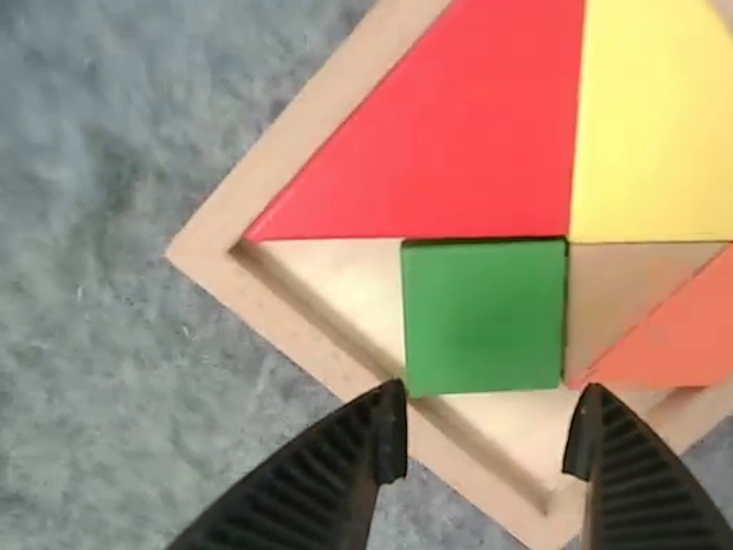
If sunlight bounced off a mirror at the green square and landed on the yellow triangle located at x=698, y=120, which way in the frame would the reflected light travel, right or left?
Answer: right
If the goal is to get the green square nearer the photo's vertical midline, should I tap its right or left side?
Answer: right
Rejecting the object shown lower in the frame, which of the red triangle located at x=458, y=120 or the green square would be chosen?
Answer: the red triangle
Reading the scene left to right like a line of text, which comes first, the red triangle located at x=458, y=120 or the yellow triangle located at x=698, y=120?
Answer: the red triangle
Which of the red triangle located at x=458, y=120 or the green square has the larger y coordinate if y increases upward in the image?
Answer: the red triangle
